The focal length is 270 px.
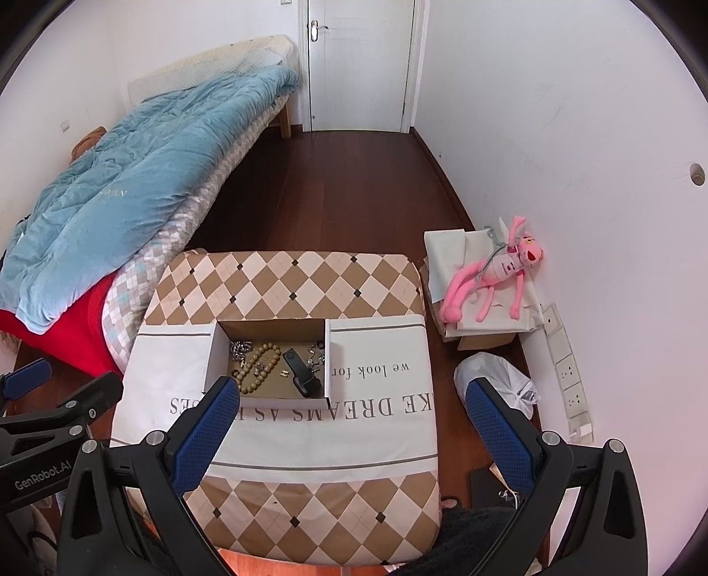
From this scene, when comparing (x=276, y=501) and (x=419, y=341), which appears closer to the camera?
(x=276, y=501)

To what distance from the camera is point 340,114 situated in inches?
76.03

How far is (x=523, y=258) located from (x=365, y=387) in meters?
0.656

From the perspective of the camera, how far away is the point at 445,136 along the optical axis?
54.98 inches

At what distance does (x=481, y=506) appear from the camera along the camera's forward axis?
597 mm

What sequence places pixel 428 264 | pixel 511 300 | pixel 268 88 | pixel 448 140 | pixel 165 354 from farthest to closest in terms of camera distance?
pixel 448 140, pixel 268 88, pixel 428 264, pixel 511 300, pixel 165 354

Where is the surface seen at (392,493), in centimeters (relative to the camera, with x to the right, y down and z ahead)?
(5.8, 27.4, 31.6)

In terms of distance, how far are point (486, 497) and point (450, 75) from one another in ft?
6.558

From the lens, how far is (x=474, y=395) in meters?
0.101

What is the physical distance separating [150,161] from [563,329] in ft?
4.228

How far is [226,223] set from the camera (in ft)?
4.273

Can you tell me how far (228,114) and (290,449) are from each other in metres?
1.139

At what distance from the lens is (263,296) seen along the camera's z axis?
504 mm

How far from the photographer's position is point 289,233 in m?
1.261

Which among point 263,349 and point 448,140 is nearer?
point 263,349

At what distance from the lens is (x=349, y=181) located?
5.045 feet

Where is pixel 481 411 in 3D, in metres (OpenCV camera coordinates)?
(0.051, 0.043, 0.092)
